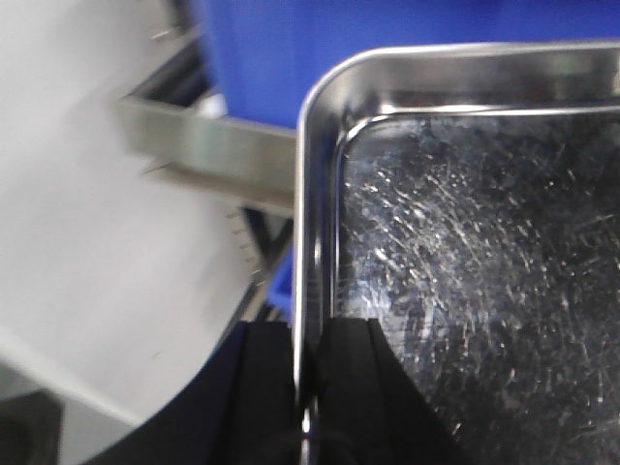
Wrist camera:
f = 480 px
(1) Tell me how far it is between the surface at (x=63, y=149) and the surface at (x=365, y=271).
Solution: ~57.8 centimeters.
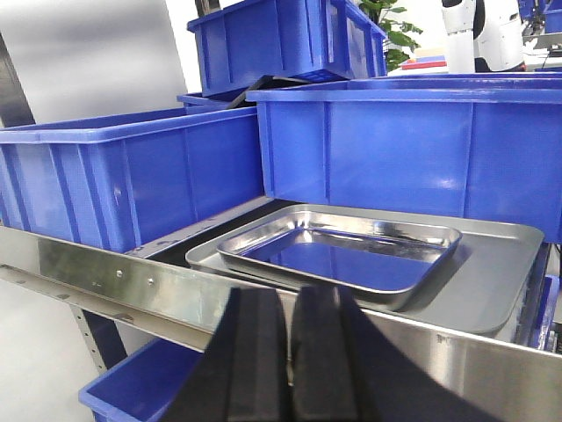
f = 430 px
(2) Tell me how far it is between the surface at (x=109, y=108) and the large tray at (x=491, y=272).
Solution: ~89.5 centimeters.
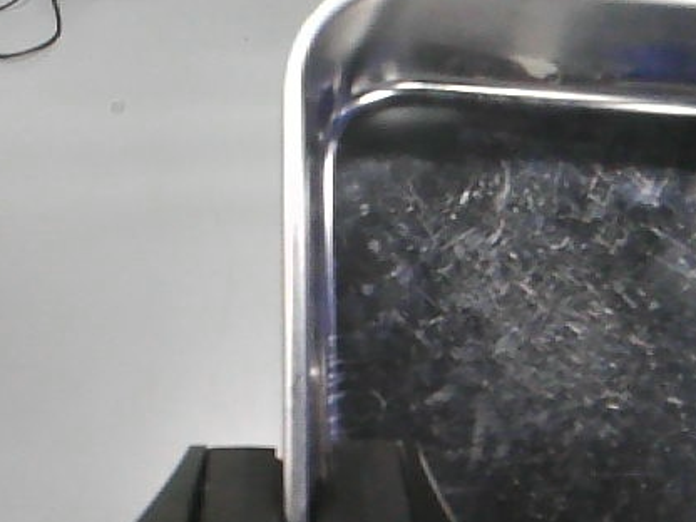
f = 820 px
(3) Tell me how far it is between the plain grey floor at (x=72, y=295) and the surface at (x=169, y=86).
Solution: ~58.6 centimeters.
